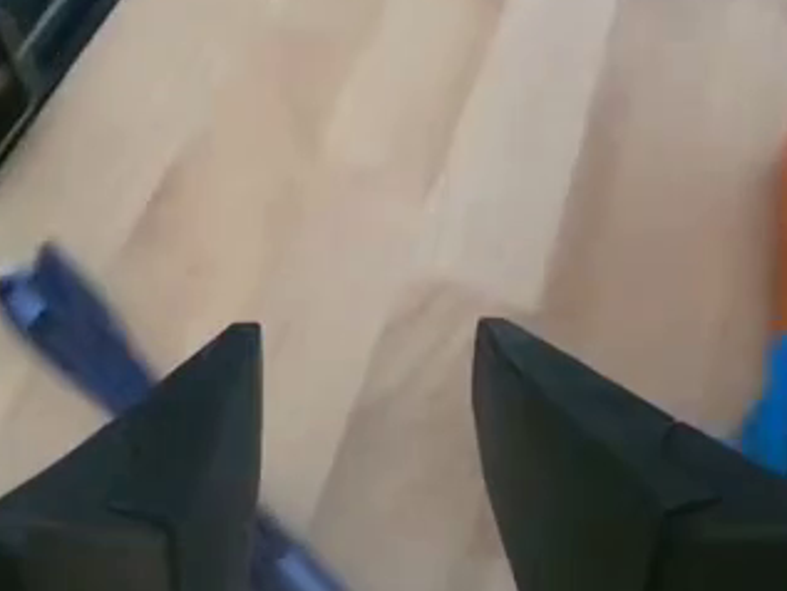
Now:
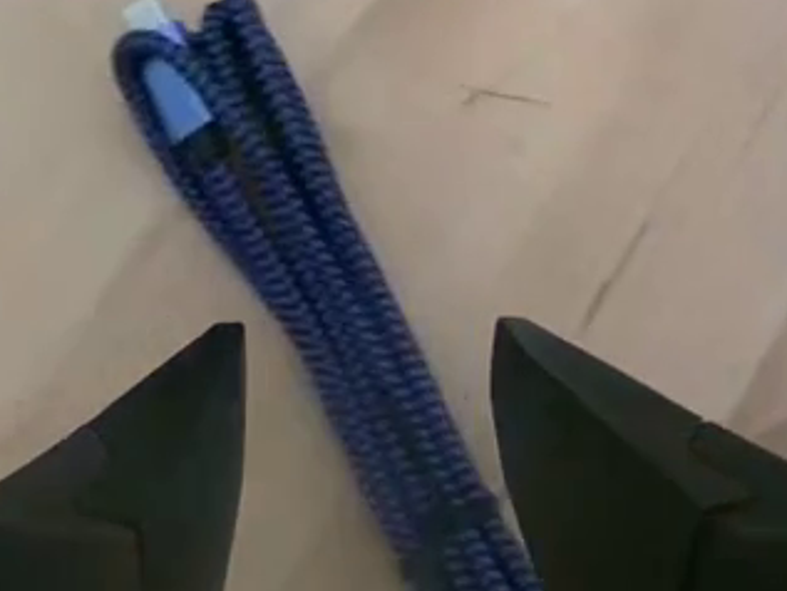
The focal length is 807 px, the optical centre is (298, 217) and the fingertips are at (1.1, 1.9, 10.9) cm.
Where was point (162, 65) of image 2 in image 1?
[17, 292]
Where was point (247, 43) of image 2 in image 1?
[58, 269]
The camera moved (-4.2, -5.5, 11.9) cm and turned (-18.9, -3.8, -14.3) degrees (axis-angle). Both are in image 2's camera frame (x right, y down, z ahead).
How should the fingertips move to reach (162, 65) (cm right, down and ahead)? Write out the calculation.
Same point in image 1: (17, 292)
Lens distortion: small
Without the rotation = (17, 292) rotated by (18.9, 3.8, 14.3) degrees = (90, -42)
Shift in y = -42 − 65 = -107 px
Pixels from centre = -42 − 217 = -259 px
Depth = (focal length × move down − pixels from centre × move ahead) ÷ shift = (807 × (-5.5) − (-259) × 11.9) ÷ (-107) = (-4438.5 − (-3082.1)) ÷ (-107) = -1356.4 ÷ (-107) = 12.7 cm
Right of the camera = (x − centre x) × depth ÷ focal length = (162 − 298) × 12.7 ÷ 807 = -2.1 cm
Down from the camera = (y − centre y) × depth ÷ focal length = (65 − 217) × 12.7 ÷ 807 = -2.4 cm
From the fingertips = (right, down, depth) − fingertips = (-2.1, -2.4, 12.7) − (1.1, 1.9, 10.9) = (-3.2, -4.3, 1.8) cm
Between the fingers? no
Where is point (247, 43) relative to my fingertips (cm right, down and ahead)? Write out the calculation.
Same point in image 1: (58, 269)
Lens distortion: small
Without the rotation = (58, 269) rotated by (18.9, 3.8, 14.3) degrees = (134, -56)
Shift in x = 134 − 247 = -113 px
Pixels from centre = 134 − 298 = -164 px
Depth = (focal length × move right − pixels from centre × move ahead) ÷ shift = (807 × (-4.2) − (-164) × 11.9) ÷ (-113) = (-3389.4 − (-1951.6)) ÷ (-113) = -1437.8 ÷ (-113) = 12.7 cm
Right of the camera = (x − centre x) × depth ÷ focal length = (247 − 298) × 12.7 ÷ 807 = -0.8 cm
Down from the camera = (y − centre y) × depth ÷ focal length = (43 − 217) × 12.7 ÷ 807 = -2.7 cm
From the fingertips = (right, down, depth) − fingertips = (-0.8, -2.7, 12.7) − (1.1, 1.9, 10.9) = (-1.9, -4.6, 1.8) cm
Between the fingers? no
